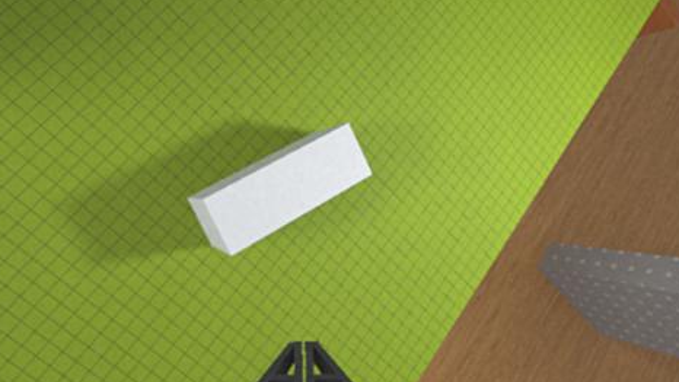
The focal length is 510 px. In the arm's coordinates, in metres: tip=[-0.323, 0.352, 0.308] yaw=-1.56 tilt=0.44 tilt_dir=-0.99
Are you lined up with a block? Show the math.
Block: pixel (279, 188)
Where the gripper would land: (171, 245)
Gap right in the image ≈ 0.075 m
Gap up in the image ≈ 0.048 m
Image right, in the arm's axes = (cos(yaw), sin(yaw)) = (cos(-1.56), sin(-1.56)) = (0.011, -1.000)
Image up, in the arm's axes = (-sin(yaw), cos(yaw)) = (1.000, 0.011)
Move = gap right × image right + gap up × image up = 0.075 × (0.011, -1.000) + 0.048 × (1.000, 0.011) = (0.049, -0.074) m
Target = tip + move = (-0.323, 0.352) + (0.049, -0.074) = (-0.274, 0.278) m
Length of the move = √(0.049² + (-0.074)²) = 0.089 m
Lined up (within 0.02 m)? 0.089 ≥ 0.02, so no
